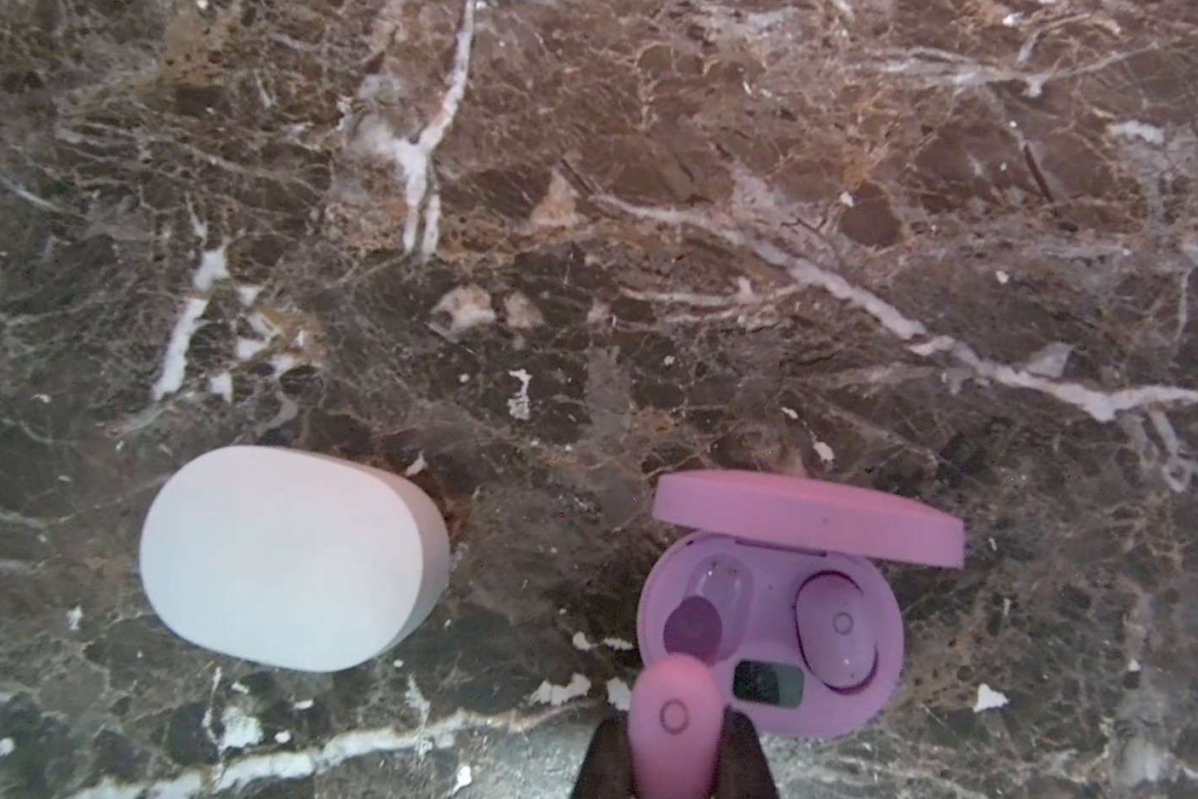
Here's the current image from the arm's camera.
Prompt: To be horizontally centred in the wrist-camera photo, does the lilac charging case @ (782, 532) need to move right or left?
A. right
B. left
Response: B

Prompt: Tell me which way the lilac earbud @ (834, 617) should move sideways to be centred in the frame.
A. right
B. left
Response: B

Prompt: Would you say the lilac earbud is wider than 1.3 inches?
A. Yes
B. No
Response: B

